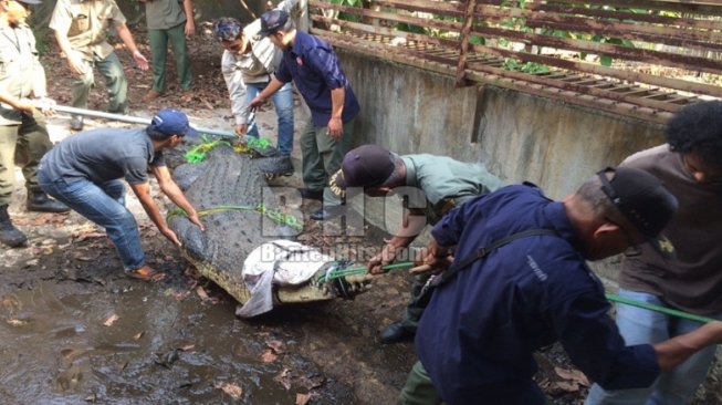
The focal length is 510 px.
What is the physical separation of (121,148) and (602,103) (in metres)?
3.59

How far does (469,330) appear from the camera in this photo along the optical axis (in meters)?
1.92

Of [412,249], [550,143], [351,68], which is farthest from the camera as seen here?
[351,68]

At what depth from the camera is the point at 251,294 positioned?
12.8 feet

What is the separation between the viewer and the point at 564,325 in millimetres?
1642

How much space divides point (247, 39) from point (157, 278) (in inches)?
123

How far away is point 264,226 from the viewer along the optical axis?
463cm

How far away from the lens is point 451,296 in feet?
6.75

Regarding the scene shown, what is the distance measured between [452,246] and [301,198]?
13.4ft

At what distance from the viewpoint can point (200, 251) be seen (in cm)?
425

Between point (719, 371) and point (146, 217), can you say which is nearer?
point (719, 371)

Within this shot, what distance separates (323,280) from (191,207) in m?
1.46

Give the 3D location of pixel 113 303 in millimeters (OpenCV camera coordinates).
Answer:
(-2043, 834, 4223)

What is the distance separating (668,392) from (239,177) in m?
4.14

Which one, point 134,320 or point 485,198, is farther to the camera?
point 134,320

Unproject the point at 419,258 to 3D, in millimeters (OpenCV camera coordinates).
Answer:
(336, 320, 2936)

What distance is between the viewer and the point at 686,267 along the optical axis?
241 cm

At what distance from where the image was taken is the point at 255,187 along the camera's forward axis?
17.6ft

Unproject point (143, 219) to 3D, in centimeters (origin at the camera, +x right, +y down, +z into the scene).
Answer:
(-237, 19, 557)

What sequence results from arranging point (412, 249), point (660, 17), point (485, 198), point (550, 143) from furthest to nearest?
1. point (412, 249)
2. point (550, 143)
3. point (660, 17)
4. point (485, 198)

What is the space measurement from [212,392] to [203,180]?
2.36m

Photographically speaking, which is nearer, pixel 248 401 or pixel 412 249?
pixel 248 401

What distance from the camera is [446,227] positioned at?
2.26 meters
